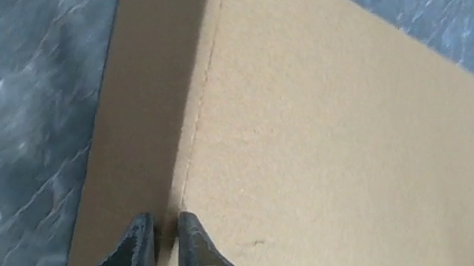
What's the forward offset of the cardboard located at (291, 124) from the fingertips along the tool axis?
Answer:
0.038m
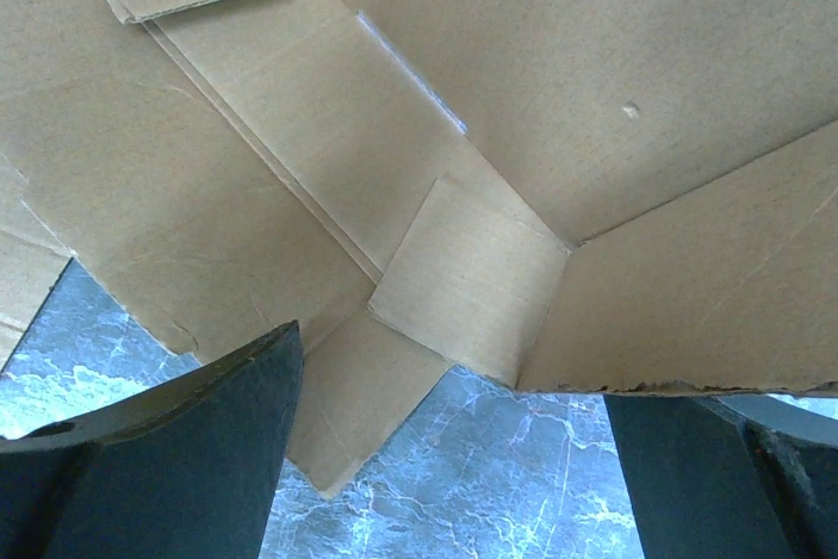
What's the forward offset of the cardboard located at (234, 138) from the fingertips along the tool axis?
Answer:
0.062m
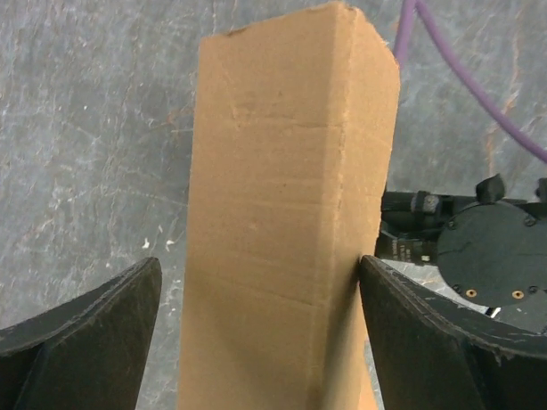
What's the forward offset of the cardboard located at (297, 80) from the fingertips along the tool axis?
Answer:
0.033m
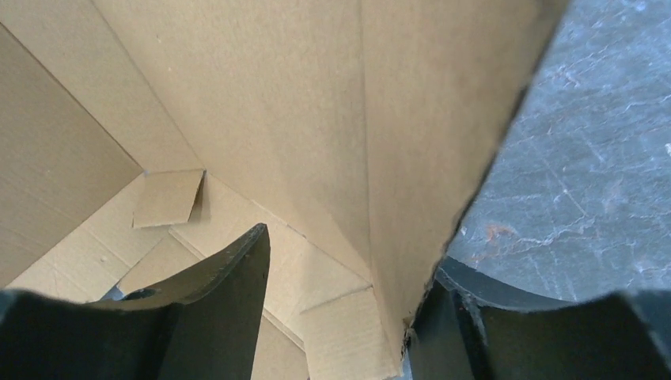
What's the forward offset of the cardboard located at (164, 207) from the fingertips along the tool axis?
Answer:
0.093m
